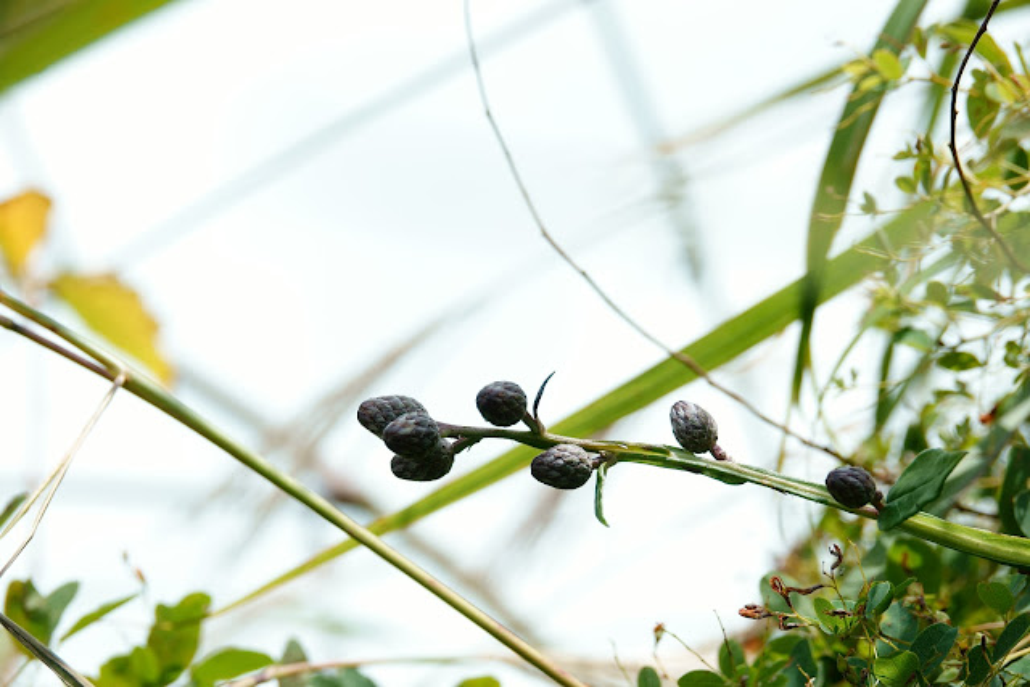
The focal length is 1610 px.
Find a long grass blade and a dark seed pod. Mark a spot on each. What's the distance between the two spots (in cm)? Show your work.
Long grass blade: pixel (647, 382), depth: about 37.7 cm
Dark seed pod: pixel (385, 412), depth: about 27.4 cm
Offset across the image: about 5.3 cm
Depth offset = 37.7 - 27.4 = 10.3 cm
Total distance = sqrt(offset across the image^2 + depth offset^2) = sqrt(5.3^2 + 10.3^2) = 11.6 cm
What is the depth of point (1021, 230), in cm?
32.8
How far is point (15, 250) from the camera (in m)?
0.497
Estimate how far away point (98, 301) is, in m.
0.560
